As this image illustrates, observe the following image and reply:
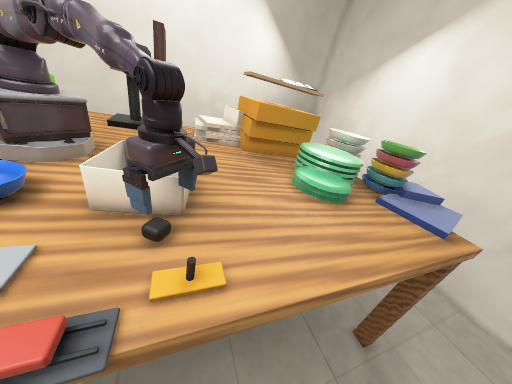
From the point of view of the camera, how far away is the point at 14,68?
465 mm

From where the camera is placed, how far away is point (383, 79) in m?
1.93

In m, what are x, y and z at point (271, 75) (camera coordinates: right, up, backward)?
(0.212, 1.592, -2.472)

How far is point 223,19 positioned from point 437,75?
7.105ft

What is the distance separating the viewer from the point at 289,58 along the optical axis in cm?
244.0

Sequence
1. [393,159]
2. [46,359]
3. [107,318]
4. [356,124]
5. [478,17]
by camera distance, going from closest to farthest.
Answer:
1. [46,359]
2. [107,318]
3. [393,159]
4. [478,17]
5. [356,124]

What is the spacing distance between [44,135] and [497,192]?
93.97 inches

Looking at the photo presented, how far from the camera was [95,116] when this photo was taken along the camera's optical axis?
1.02 meters

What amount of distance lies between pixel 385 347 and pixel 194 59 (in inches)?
118.92

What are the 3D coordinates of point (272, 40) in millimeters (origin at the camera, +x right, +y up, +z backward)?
(207, 1900, -2268)

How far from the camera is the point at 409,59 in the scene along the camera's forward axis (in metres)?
1.71

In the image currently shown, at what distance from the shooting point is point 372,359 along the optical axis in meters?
0.96

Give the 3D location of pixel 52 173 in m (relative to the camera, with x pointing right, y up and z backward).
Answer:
(-0.557, 0.051, -0.495)

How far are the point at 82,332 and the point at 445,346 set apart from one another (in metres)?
1.81

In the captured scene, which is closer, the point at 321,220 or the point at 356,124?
the point at 321,220

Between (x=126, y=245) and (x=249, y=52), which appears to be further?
(x=249, y=52)

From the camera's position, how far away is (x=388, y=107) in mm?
1877

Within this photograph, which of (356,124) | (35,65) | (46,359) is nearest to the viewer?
(46,359)

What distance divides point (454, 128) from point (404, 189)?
1.11 meters

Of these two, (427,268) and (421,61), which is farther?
(421,61)

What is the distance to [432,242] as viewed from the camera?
63.5 centimetres

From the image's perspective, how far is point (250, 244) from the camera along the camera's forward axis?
16.94 inches

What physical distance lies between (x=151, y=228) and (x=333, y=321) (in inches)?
47.93
